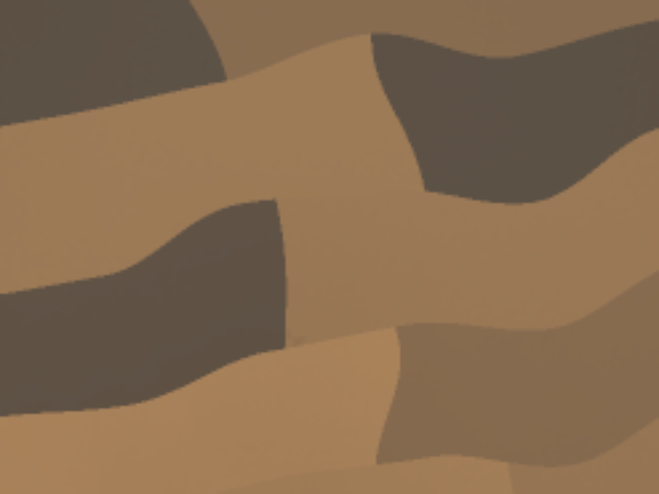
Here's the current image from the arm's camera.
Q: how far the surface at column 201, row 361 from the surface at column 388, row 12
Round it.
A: 3 cm
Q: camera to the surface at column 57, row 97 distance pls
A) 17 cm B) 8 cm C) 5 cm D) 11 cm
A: D
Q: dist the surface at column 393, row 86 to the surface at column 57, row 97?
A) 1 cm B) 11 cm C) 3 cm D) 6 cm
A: C
